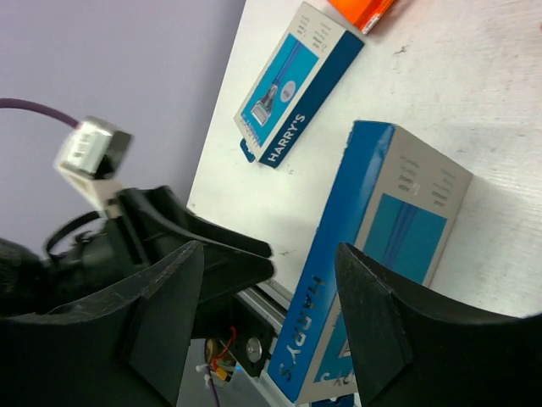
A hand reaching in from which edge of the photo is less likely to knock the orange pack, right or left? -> left
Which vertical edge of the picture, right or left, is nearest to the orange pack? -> right
